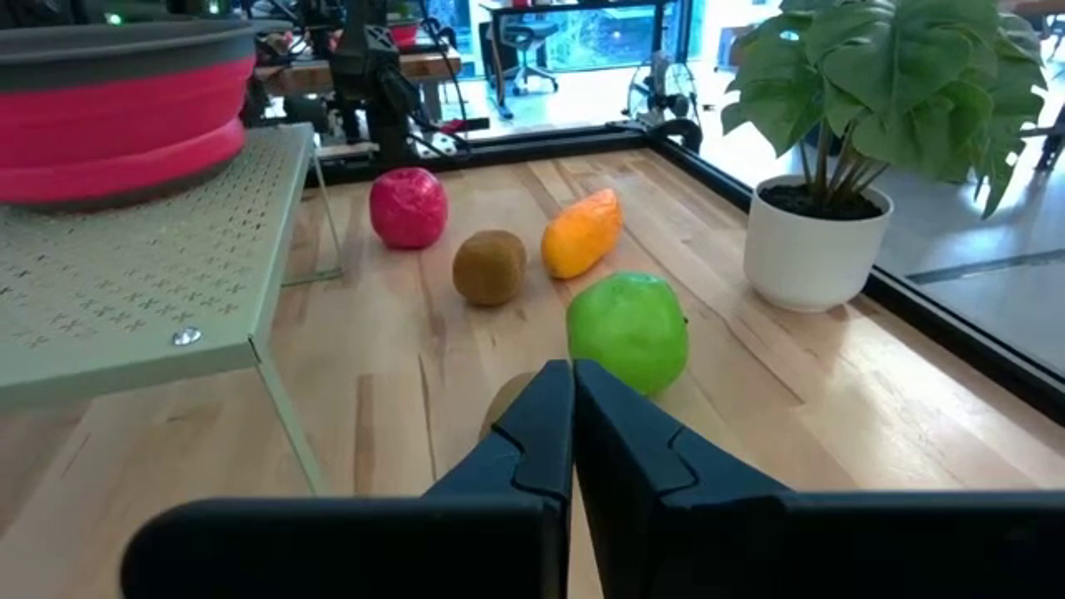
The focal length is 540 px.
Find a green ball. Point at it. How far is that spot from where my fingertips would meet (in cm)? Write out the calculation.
Where the fingertips would meet: pixel (581, 388), depth ≈ 10.9 cm
Green ball: pixel (626, 325), depth ≈ 30.9 cm
Ahead = object depth - fingertip depth = 30.9 - 10.9 = 20.0 cm
Right of the fingertips ≈ 4.5 cm
Down from the fingertips ≈ -0.2 cm
Distance = sqrt(ahead^2 + right^2 + down^2) = sqrt(20.0^2 + 4.5^2 + (-0.2)^2) = 20.5 cm
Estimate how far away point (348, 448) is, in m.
0.322
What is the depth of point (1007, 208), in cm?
252.3
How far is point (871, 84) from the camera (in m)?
0.281
